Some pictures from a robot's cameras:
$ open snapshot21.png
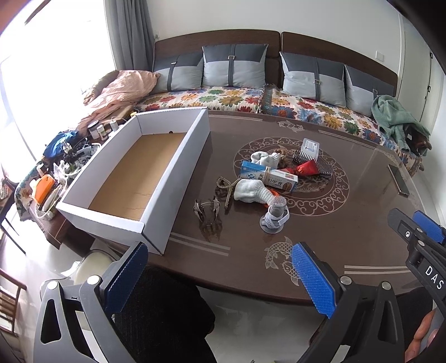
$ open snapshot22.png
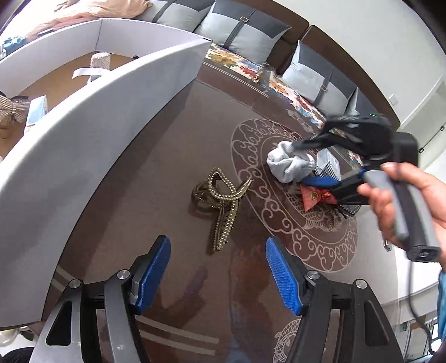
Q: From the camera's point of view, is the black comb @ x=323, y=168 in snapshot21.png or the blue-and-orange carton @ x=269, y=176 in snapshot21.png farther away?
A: the black comb
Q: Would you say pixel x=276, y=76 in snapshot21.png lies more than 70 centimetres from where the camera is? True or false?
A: true
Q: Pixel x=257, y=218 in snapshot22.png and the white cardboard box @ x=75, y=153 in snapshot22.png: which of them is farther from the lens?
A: pixel x=257, y=218 in snapshot22.png
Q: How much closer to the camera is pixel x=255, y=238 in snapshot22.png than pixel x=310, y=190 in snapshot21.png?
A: 21.6 centimetres
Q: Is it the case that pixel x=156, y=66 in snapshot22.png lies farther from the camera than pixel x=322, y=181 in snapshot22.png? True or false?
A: false
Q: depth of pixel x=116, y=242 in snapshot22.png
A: about 13.3 centimetres
